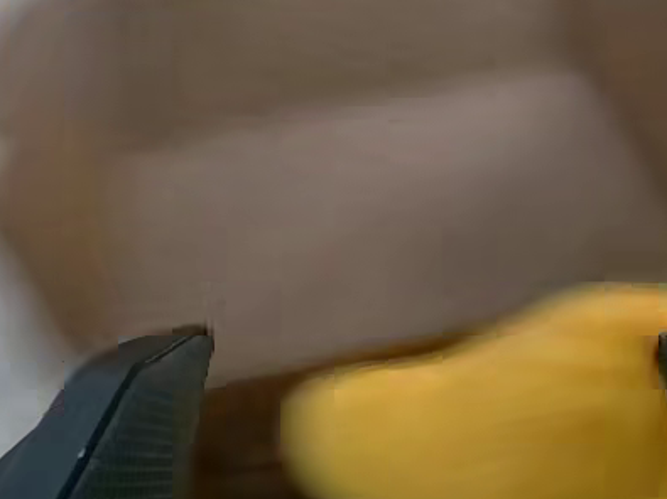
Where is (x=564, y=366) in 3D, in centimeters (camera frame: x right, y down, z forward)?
(3.6, 1.8, 10.0)

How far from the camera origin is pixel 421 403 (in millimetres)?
111

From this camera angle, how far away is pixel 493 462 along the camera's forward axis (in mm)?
103

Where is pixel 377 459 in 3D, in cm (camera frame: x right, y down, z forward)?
(0.8, 3.6, 11.3)

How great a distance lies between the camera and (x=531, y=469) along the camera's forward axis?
101mm

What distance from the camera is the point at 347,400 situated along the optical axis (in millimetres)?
119

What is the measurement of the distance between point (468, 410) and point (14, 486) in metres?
0.069

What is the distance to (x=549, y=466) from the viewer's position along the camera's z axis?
10.0 cm

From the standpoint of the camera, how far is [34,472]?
2.41 inches

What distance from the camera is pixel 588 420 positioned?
97mm

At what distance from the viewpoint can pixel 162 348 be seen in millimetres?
86

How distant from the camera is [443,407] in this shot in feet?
0.356

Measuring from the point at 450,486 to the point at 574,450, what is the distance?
2.2 centimetres

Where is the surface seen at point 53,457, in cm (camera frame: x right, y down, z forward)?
(-2.6, 2.0, 6.3)
